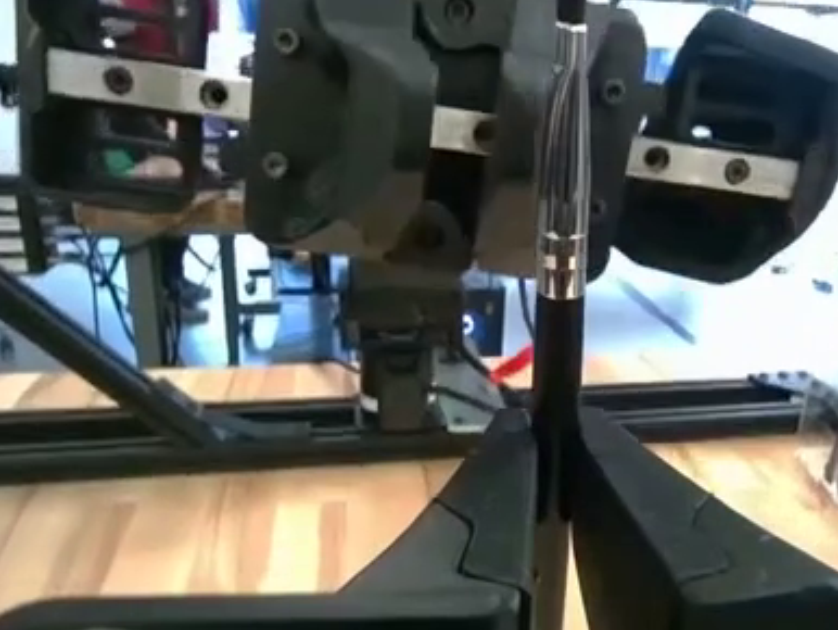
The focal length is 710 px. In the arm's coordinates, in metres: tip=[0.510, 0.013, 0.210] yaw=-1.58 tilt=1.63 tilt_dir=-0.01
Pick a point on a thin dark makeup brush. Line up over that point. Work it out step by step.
Thin dark makeup brush: pixel (561, 198)
Going straight down, the gripper lands at: (563, 442)
Gap right in the picture ≈ -0.002 m
Gap up in the picture ≈ -0.004 m
Picture right, in the arm's axes = (cos(yaw), sin(yaw)) = (cos(-1.58), sin(-1.58)) = (-0.009, -1.000)
Picture up, in the arm's axes = (-sin(yaw), cos(yaw)) = (1.000, -0.009)
Move = gap right * picture right + gap up * picture up = -0.002 * (-0.009, -1.000) + (-0.004) * (1.000, -0.009) = (-0.004, 0.002) m
New position = tip + move = (0.510, 0.013) + (-0.004, 0.002) = (0.506, 0.015) m
Length of the move = sqrt((-0.004)^2 + 0.002^2) = 0.004 m
Lined up before the move (within 0.02 m)? 0.004 < 0.02, so yes
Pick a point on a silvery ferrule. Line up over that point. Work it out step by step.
Silvery ferrule: pixel (561, 266)
Going straight down, the gripper lands at: (563, 442)
Gap right in the picture ≈ -0.002 m
Gap up in the picture ≈ -0.004 m
Picture right, in the arm's axes = (cos(yaw), sin(yaw)) = (cos(-1.58), sin(-1.58)) = (-0.009, -1.000)
Picture up, in the arm's axes = (-sin(yaw), cos(yaw)) = (1.000, -0.009)
Move = gap right * picture right + gap up * picture up = -0.002 * (-0.009, -1.000) + (-0.004) * (1.000, -0.009) = (-0.004, 0.002) m
New position = tip + move = (0.510, 0.013) + (-0.004, 0.002) = (0.506, 0.015) m
Length of the move = sqrt((-0.004)^2 + 0.002^2) = 0.004 m
Lined up before the move (within 0.02 m)? 0.004 < 0.02, so yes
